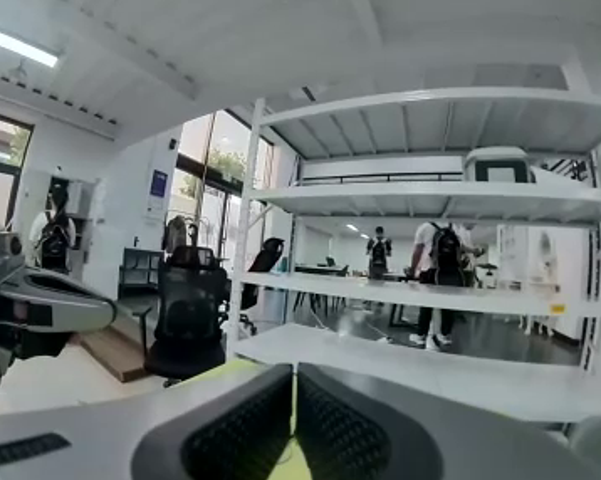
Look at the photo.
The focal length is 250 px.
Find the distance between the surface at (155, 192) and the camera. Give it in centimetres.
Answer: 417.3 cm
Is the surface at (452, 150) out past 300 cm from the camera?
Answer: No
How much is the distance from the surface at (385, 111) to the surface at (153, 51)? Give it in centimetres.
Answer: 224.2 cm
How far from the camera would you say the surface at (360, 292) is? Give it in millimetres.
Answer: 980 mm
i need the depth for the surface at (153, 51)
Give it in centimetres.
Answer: 185.6 cm
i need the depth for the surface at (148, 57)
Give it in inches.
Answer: 74.0 in
